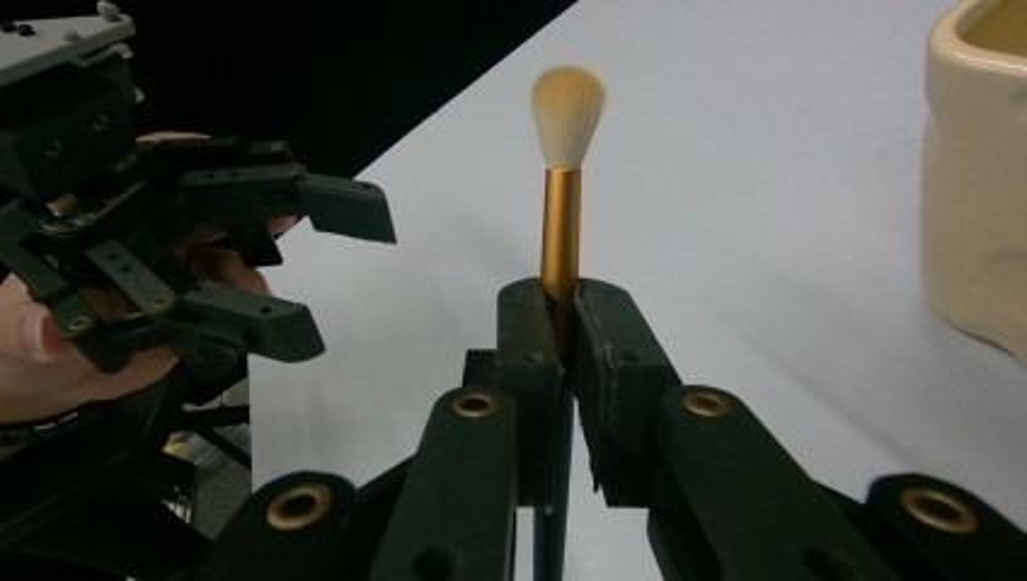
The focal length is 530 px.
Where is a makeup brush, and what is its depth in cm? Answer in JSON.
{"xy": [567, 95], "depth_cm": 7.8}
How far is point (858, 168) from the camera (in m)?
0.24
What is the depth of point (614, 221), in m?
0.30
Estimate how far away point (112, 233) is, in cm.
19.0
